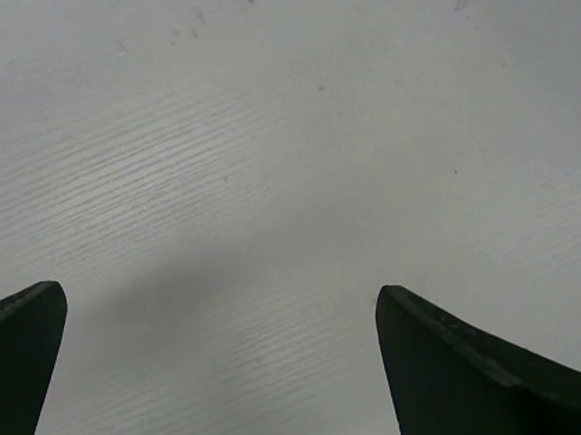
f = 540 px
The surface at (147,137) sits 11.2 inches from the camera.
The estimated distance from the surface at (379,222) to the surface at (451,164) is 2.2 inches.
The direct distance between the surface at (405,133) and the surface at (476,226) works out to 2.7 inches.
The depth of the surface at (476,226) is 12.7 inches.
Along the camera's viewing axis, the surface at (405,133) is 12.4 inches out.
